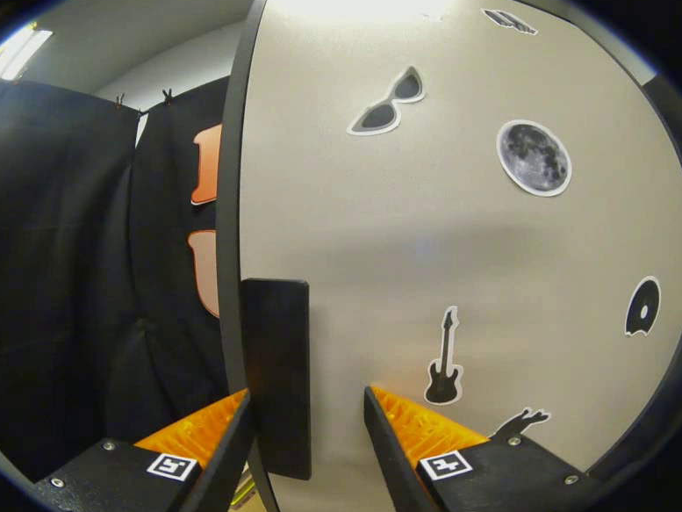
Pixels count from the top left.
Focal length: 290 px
In this image, the depth of the point at [207, 71] is roughly 31.5 inches.
Looking through the camera, the flat black handle @ [276, 366] is about 4.5 inches away.
The z-distance from the camera to the shoe cabinet door @ [462, 234] is 4.9 inches.
The point at [312, 205] lies at roughly 5.4 inches from the camera.
From the shoe cabinet door @ [462, 234] to the flat black handle @ [276, 366] it is 4.2 inches.
The point at [200, 140] has a depth from the camera of 29.9 inches.
